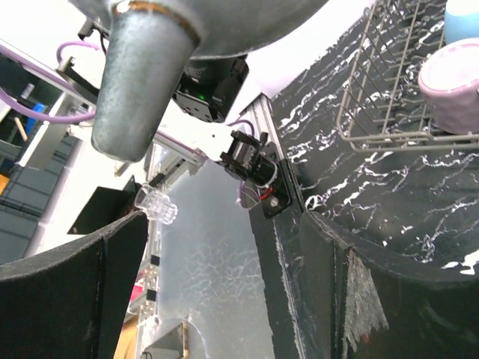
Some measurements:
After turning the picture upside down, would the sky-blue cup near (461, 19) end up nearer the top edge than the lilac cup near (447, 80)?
no

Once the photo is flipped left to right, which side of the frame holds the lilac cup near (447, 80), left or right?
left

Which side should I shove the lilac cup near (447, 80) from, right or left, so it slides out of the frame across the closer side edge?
left

